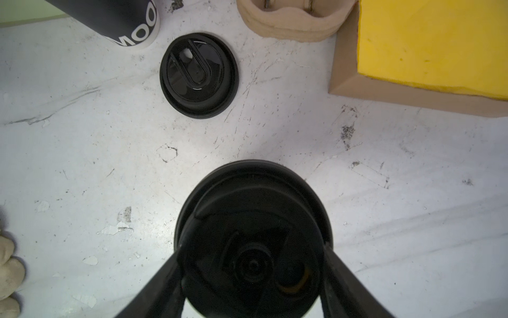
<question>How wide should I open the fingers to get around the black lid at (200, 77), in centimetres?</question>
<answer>around 8.4cm</answer>
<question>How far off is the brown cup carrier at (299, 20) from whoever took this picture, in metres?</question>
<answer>around 0.147m</answer>
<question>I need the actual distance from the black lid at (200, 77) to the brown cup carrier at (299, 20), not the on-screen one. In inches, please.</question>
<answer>around 4.3in</answer>
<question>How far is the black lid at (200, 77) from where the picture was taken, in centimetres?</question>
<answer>around 19.2cm</answer>
